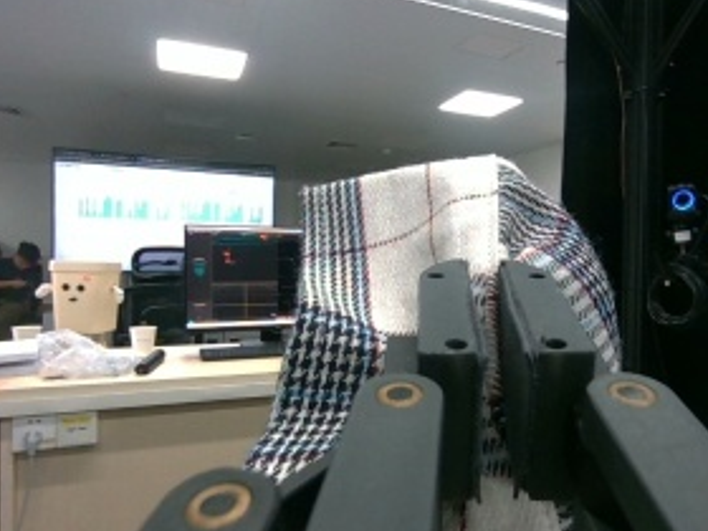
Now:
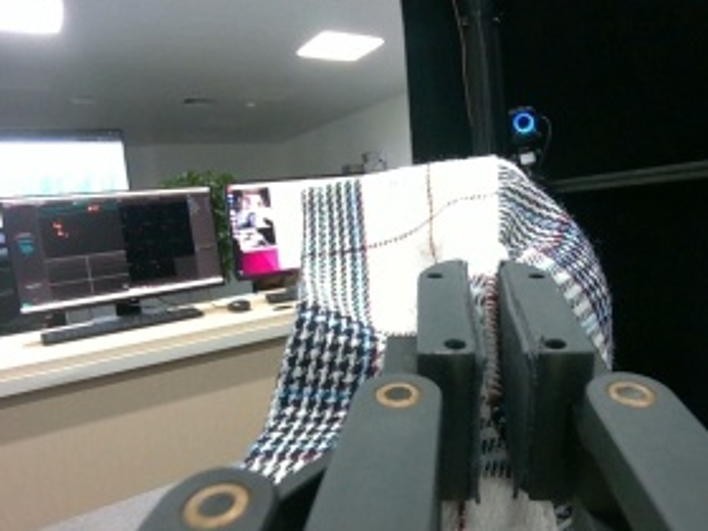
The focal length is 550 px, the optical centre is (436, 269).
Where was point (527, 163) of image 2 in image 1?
[682, 241]
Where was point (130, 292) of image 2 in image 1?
[276, 320]
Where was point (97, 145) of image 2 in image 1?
[253, 179]
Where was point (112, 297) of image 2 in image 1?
[260, 323]
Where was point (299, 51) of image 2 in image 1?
[441, 106]
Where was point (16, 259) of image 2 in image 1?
[190, 279]
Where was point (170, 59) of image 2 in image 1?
[325, 107]
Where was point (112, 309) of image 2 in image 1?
[258, 334]
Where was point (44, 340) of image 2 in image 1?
[202, 355]
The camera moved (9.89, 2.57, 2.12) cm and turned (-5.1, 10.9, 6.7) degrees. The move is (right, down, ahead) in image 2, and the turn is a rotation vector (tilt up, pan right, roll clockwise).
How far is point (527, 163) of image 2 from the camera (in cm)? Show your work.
Match in image 1: (682, 241)
Lens distortion: small
With the camera's turn undone = (682, 241) rotated by (5.1, -10.9, -6.7) degrees = (560, 174)
Disparity in x = 560 − 527 = 33 px
Pixels from centre = 560 − 436 = 124 px
Depth = (focal length × move right − pixels from centre × move ahead) ÷ disparity = (550 × 9.89 − 124 × 2.12) ÷ 33 = (5439.5 − 262.88) ÷ 33 = 5176.62 ÷ 33 = 156.9 cm
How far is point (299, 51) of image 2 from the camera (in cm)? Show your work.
Match in image 1: (441, 106)
Lens distortion: small
With the camera's turn undone = (441, 106) rotated by (5.1, -10.9, -6.7) degrees = (311, 54)
Disparity in x = 311 − 299 = 12 px
Pixels from centre = 311 − 436 = -125 px
Depth = (focal length × move right − pixels from centre × move ahead) ÷ disparity = (550 × 9.89 − (-125) × 2.12) ÷ 12 = (5439.5 − (-265)) ÷ 12 = 5704.5 ÷ 12 = 475.4 cm
